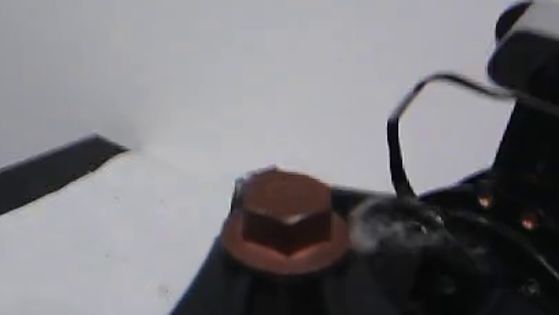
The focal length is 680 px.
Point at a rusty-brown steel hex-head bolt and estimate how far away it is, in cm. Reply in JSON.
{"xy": [284, 231], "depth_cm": 10.2}
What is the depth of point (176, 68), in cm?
80.3
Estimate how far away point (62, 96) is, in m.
0.89
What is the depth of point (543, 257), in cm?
17.6
